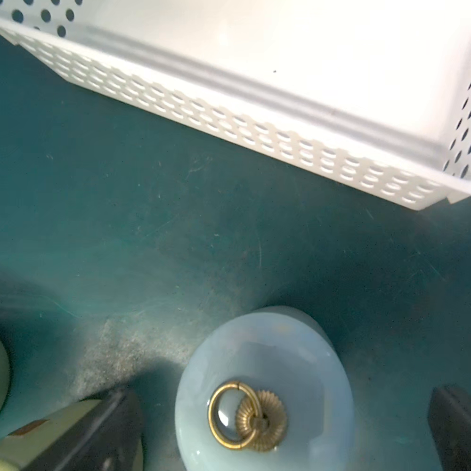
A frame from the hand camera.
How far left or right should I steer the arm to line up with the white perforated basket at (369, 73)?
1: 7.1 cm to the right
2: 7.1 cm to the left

1: 7.1 cm to the right

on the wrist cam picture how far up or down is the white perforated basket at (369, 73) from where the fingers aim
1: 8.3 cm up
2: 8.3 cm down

1: 8.3 cm up

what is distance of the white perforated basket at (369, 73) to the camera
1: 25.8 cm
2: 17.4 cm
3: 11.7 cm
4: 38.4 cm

1: 25.8 cm

